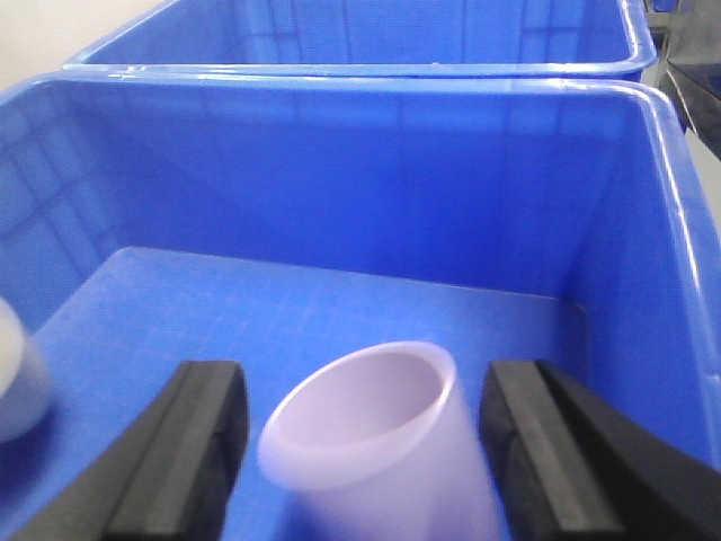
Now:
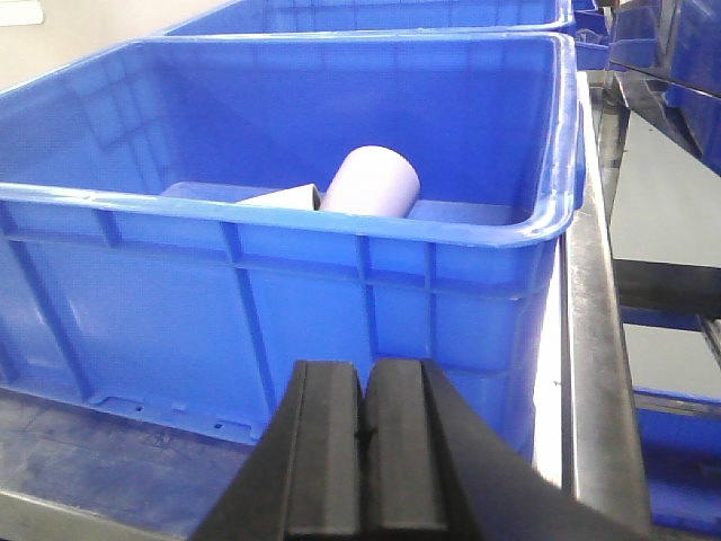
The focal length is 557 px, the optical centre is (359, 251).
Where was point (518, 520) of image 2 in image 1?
on the gripper
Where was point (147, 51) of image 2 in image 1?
[58, 92]
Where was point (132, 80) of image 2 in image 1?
[40, 135]
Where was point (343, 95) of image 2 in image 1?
[328, 155]
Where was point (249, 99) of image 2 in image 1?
[202, 155]
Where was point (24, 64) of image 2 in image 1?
out of view
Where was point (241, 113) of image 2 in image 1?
[194, 171]
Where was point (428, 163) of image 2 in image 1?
[446, 242]
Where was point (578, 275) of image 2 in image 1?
hidden
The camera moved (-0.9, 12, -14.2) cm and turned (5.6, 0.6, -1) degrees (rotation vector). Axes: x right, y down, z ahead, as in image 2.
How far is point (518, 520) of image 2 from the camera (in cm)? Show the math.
In image 1: it moves with the camera, so can't triangulate
Estimated depth ≈ 6.5 cm
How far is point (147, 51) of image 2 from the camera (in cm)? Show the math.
In image 1: (58, 92)
Lens distortion: small
Without the rotation = (58, 92) rotated by (-5.6, -0.6, 1) degrees = (60, 144)
Shift in y = 144 - 51 = 93 px
Pixels from centre = 144 - 251 = -107 px
Depth = (focal length * move down - pixels from centre * move ahead) / shift = (557 * 12 - (-107) * (-14.2)) / 93 = (6684 - 1519.4) / 93 = 5164.6 / 93 = 55.5 cm
